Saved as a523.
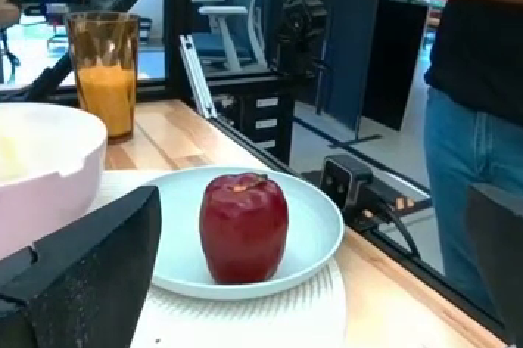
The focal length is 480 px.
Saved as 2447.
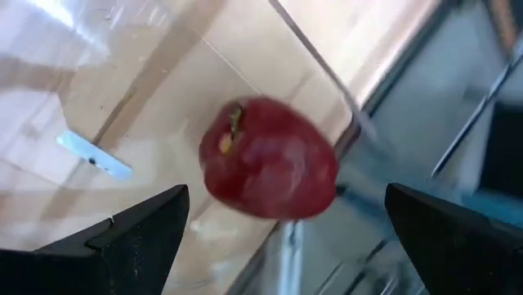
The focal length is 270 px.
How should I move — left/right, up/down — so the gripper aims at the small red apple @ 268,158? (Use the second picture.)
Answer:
left by 0.3 inches, up by 0.5 inches
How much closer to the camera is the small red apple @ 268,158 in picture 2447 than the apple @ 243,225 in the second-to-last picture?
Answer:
8.2 inches
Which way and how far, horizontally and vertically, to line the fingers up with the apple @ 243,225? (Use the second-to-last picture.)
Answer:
left by 1.1 inches, down by 4.7 inches
